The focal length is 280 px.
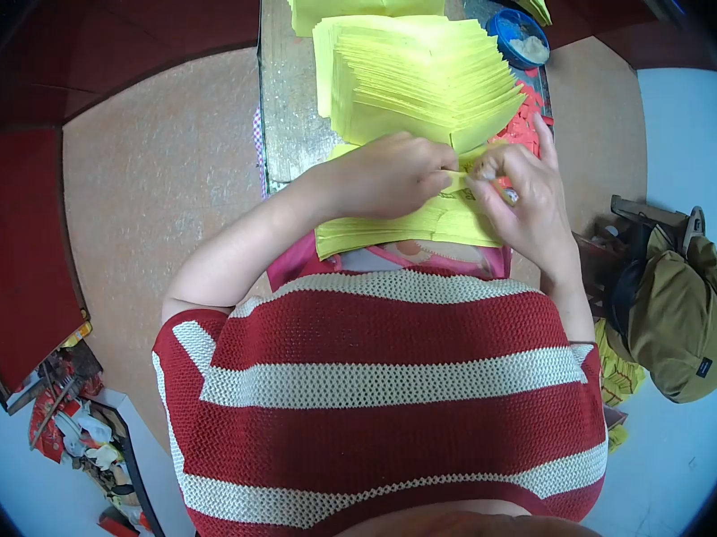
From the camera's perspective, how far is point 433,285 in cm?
21.6

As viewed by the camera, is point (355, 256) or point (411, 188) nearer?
point (411, 188)

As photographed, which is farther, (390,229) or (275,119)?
(275,119)

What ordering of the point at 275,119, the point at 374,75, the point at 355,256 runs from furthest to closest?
the point at 275,119 > the point at 355,256 > the point at 374,75

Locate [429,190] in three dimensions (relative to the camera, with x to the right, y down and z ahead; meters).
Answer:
(0.059, -0.065, 0.218)

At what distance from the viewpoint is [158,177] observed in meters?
0.743

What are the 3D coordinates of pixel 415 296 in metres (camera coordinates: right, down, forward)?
(0.044, 0.022, 0.209)

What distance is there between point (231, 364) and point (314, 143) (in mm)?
278

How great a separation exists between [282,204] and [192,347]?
14.8 cm

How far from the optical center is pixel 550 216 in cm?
17.9

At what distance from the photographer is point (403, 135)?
20.1 cm

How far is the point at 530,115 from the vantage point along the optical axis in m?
0.345

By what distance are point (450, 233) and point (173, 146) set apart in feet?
3.102

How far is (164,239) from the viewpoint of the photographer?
0.829 meters

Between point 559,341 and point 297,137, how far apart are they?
0.366m

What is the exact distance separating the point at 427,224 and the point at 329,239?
9.5 cm

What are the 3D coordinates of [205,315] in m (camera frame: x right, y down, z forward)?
(-0.146, 0.045, 0.231)

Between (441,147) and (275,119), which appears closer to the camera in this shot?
(441,147)

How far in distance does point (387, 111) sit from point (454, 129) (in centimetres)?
6.3

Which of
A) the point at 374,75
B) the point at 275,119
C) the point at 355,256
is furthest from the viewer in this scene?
the point at 275,119

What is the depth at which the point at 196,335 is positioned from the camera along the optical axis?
0.697 ft

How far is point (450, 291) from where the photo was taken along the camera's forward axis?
213mm

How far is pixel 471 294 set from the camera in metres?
0.209
